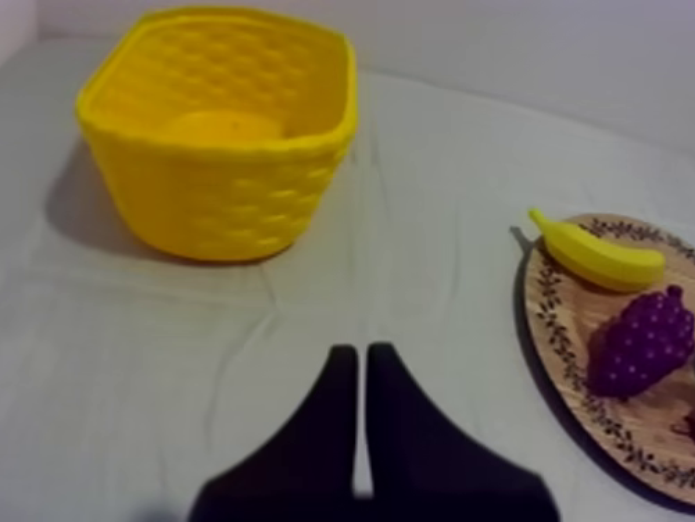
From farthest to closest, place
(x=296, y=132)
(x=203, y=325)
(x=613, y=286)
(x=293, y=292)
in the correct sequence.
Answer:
(x=296, y=132), (x=613, y=286), (x=293, y=292), (x=203, y=325)

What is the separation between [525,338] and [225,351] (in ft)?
0.734

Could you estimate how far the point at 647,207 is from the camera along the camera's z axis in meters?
0.581

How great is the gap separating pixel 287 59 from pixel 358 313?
0.256 meters

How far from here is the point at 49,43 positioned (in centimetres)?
59.8

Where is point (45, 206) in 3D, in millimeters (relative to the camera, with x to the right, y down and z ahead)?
(-254, -46, 398)

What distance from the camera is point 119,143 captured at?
29.9 centimetres

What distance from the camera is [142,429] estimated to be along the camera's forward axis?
0.945 ft

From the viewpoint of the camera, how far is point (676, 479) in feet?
1.000

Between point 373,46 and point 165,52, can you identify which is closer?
point 165,52

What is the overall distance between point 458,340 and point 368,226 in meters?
0.131

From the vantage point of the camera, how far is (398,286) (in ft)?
1.359

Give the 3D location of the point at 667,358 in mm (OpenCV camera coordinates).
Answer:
(239, 73, 344)

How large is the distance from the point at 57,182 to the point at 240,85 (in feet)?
0.652

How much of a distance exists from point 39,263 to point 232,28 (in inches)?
10.67

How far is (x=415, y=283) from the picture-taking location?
1.375ft

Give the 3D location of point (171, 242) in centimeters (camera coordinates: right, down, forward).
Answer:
(-12.5, -1.3, 36.8)

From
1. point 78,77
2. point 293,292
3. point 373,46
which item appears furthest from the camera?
point 373,46

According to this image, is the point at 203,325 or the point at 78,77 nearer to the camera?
the point at 203,325

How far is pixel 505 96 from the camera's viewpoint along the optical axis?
0.687 meters

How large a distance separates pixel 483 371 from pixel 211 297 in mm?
199

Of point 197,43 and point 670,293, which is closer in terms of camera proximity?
point 670,293

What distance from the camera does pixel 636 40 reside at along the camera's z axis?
62.0 centimetres
